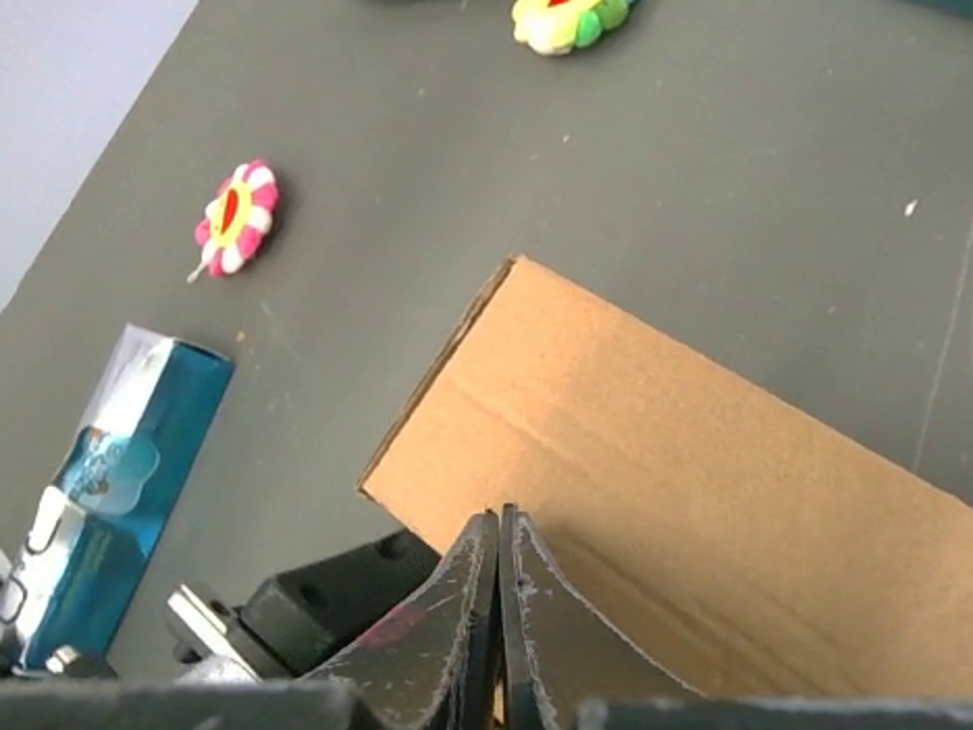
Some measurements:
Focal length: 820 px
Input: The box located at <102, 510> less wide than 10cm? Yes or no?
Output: yes
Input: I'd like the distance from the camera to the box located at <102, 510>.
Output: 0.427m
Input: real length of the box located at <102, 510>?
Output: 0.185m
